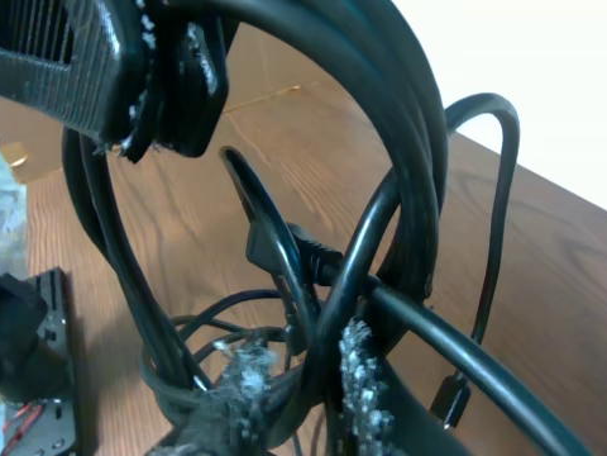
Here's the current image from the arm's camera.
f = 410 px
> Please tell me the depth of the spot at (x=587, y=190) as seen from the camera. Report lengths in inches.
24.4
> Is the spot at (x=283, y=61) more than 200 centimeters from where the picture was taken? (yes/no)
no
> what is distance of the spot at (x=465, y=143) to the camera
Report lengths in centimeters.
77.5
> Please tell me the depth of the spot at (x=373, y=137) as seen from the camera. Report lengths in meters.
0.826
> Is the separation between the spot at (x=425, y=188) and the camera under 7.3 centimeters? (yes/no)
no
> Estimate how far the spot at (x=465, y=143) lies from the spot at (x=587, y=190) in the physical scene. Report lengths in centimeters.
22.3
